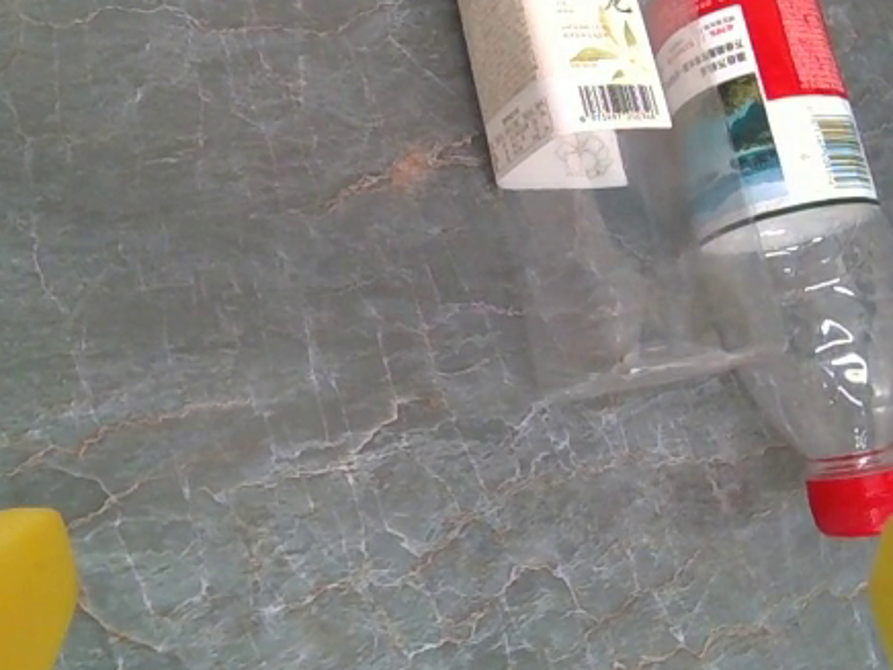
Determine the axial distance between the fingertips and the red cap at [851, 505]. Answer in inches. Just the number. 4.8
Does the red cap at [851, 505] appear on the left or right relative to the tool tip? right
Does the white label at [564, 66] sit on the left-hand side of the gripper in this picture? Nope
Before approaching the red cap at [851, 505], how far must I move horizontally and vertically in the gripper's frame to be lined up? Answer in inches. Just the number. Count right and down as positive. [4.6, 4.2]
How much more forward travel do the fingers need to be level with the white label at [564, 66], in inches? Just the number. 6.3
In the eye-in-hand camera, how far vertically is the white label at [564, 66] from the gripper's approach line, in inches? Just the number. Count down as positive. -0.8
